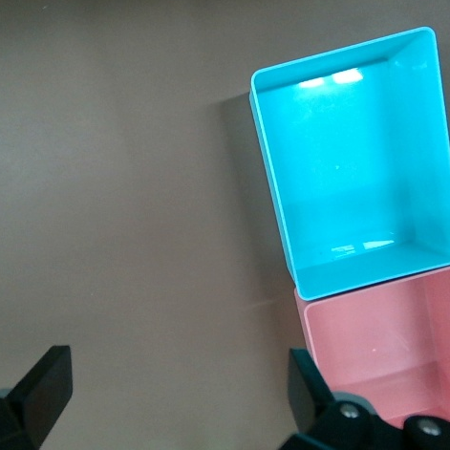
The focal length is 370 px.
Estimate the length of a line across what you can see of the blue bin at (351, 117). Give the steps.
Actual size ≈ 32.1 cm
Opposite edges: (338, 50), (390, 278)
Size in the image = sqrt((390 - 338)^2 + (278 - 50)^2) = 234 px
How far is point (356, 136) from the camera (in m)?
0.581
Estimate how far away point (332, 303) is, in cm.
62.8
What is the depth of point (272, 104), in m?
0.569
